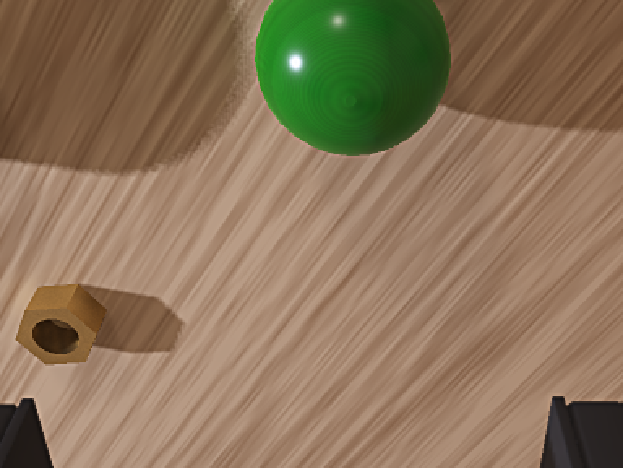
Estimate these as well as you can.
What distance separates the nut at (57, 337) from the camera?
~15.5 inches.
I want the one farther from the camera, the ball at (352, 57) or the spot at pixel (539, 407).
The spot at pixel (539, 407).
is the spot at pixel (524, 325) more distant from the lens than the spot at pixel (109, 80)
Yes.
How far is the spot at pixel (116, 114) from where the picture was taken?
~13.1 inches.
